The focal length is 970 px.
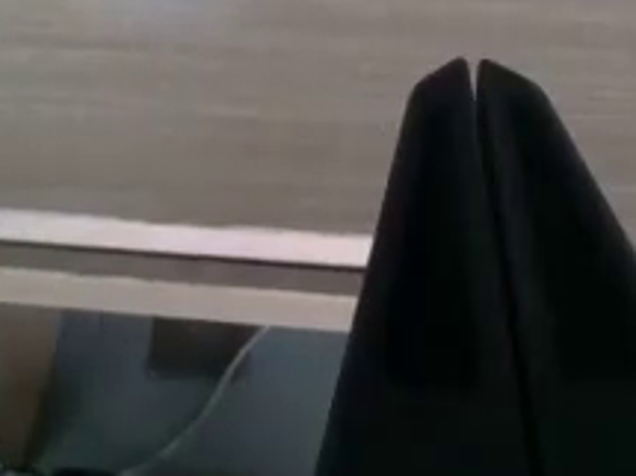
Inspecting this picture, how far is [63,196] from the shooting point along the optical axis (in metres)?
0.424

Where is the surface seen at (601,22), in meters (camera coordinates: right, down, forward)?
(0.137, -0.104, 0.449)

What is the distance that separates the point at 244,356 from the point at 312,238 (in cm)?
72.2

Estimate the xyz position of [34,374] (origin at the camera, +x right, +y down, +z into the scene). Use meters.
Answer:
(-0.313, 0.149, 1.133)

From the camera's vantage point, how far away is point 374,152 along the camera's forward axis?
0.425 meters

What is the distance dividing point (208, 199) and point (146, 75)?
0.074 meters

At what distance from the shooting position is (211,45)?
457mm

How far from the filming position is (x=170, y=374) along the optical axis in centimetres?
111.4

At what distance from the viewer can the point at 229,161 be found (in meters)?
0.427

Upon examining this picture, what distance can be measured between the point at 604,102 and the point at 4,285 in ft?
1.032

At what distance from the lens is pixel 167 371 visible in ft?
3.661

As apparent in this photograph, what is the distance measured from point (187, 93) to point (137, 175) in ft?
0.154

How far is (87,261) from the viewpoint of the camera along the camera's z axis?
18.18 inches

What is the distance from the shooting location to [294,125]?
1.423 ft

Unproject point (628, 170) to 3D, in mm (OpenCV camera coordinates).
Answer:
(136, -30, 413)

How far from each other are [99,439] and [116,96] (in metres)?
0.716

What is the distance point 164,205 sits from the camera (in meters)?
0.418
